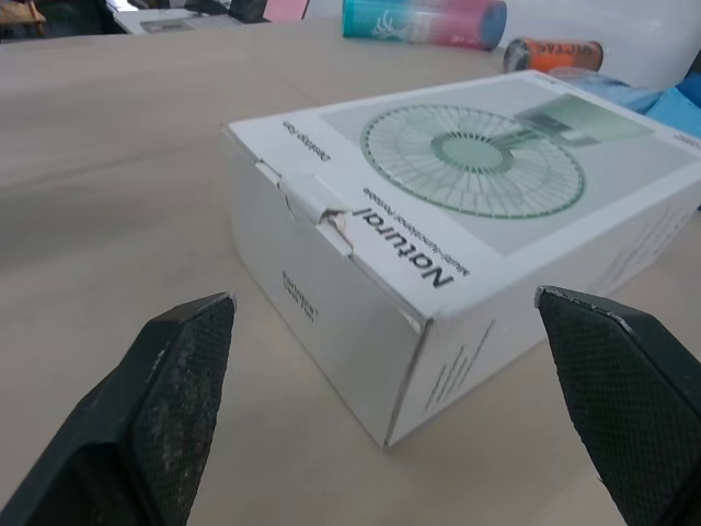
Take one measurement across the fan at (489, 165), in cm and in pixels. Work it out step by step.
True size: about 10.8 cm
Edges: (363, 134), (583, 189)
Apparent size = sqrt((583 - 363)^2 + (189 - 134)^2) = 227 px
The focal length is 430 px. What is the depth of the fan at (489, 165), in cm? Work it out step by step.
Distance = focal length * true size / apparent size = 430 * 10.8 / 227 = 20.5 cm
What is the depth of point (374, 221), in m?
0.167
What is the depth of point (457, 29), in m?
0.610
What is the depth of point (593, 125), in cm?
25.4
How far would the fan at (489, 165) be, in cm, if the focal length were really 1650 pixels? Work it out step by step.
Distance = focal length * true size / apparent size = 1650 * 10.8 / 227 = 78.5 cm
